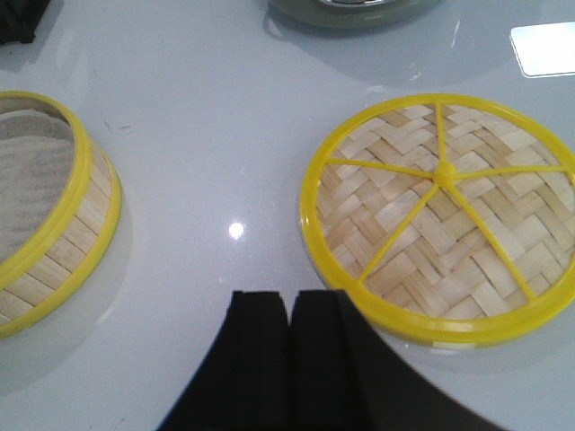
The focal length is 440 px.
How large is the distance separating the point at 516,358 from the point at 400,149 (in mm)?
171

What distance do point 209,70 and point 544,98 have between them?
1.114 feet

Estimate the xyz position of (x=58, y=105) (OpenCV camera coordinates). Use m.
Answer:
(-0.201, -0.089, 0.398)

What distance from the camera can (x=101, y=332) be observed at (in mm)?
347

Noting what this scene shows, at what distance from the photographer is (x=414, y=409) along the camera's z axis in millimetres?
69

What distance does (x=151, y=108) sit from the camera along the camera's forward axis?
47.9 cm

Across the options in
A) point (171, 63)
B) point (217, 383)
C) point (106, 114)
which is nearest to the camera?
point (217, 383)

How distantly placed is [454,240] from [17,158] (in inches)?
15.42

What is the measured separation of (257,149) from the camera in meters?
0.427

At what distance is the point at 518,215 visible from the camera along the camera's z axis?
0.315 meters

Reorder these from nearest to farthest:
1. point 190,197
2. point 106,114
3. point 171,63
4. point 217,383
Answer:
point 217,383, point 190,197, point 106,114, point 171,63

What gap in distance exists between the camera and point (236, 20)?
1.778 ft

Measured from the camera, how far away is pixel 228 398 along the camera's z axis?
7.6 cm

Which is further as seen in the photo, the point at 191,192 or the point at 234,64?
the point at 234,64

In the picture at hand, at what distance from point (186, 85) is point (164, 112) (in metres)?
0.043

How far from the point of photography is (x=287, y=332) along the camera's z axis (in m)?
0.100

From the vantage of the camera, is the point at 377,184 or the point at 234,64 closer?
the point at 377,184

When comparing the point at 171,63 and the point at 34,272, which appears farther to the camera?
the point at 171,63

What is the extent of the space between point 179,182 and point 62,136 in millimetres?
119

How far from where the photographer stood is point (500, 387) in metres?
0.289

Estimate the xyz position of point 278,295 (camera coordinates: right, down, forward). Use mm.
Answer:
(-2, 23, 112)

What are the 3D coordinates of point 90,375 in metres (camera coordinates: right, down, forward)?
(-0.144, 0.126, 0.331)

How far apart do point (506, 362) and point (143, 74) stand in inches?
17.87
